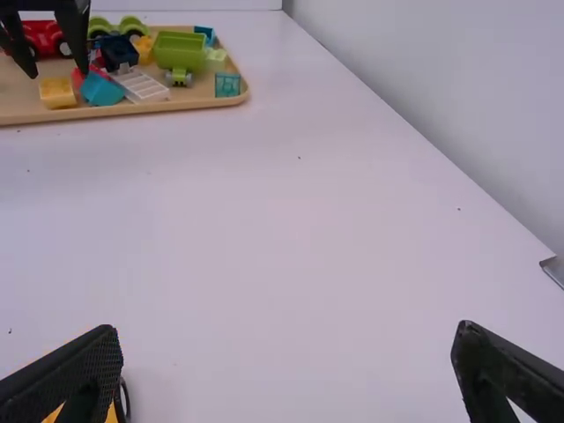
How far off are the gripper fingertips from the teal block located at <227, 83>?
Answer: About 0.414 meters
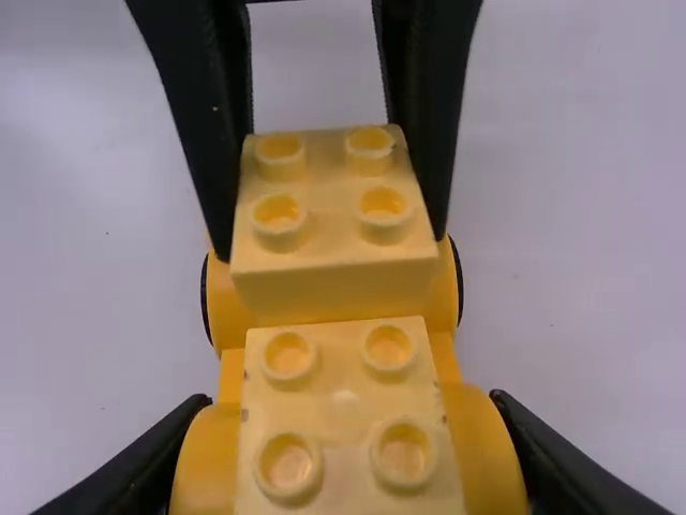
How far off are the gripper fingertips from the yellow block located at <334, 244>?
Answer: About 0.046 meters
